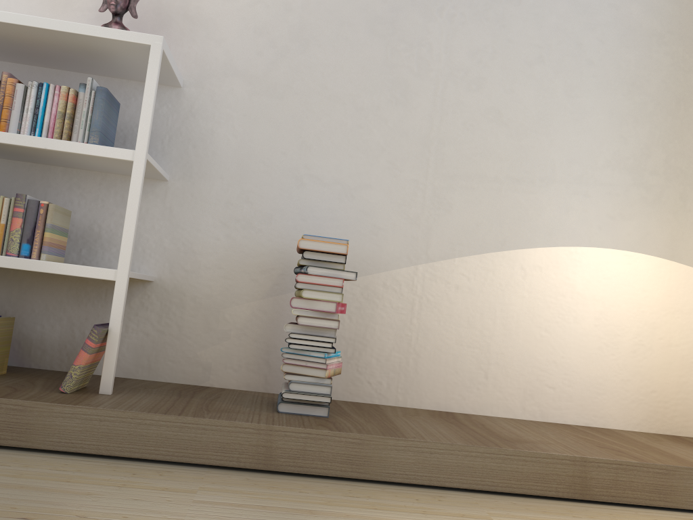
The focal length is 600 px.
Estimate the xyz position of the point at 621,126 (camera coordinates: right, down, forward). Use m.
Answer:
(1.38, -0.67, 3.01)

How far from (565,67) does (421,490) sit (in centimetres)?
216

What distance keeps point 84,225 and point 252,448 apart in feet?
4.46

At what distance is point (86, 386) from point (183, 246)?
2.42ft

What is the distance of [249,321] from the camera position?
2.76 m

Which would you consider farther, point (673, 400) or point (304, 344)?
point (673, 400)

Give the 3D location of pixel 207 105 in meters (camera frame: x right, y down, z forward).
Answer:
(-0.65, -0.72, 2.81)

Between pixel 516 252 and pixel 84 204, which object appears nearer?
pixel 84 204

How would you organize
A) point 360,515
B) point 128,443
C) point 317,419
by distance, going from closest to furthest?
point 360,515 < point 128,443 < point 317,419

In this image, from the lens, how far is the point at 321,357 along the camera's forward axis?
2339 mm

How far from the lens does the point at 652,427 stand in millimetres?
2916

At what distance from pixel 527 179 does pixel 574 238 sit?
371 millimetres

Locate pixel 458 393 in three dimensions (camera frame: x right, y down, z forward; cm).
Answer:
(53, 63, 283)

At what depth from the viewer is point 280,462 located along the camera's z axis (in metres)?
2.04

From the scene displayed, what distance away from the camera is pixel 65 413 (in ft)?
6.49

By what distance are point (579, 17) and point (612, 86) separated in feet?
1.27

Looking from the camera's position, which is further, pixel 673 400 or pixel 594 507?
pixel 673 400

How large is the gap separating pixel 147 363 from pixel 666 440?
238 centimetres

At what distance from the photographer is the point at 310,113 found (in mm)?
2854

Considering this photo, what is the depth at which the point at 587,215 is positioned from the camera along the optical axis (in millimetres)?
2957

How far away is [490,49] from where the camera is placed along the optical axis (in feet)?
9.74

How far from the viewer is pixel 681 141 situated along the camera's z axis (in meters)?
3.03

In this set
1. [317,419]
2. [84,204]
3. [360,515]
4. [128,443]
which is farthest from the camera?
[84,204]
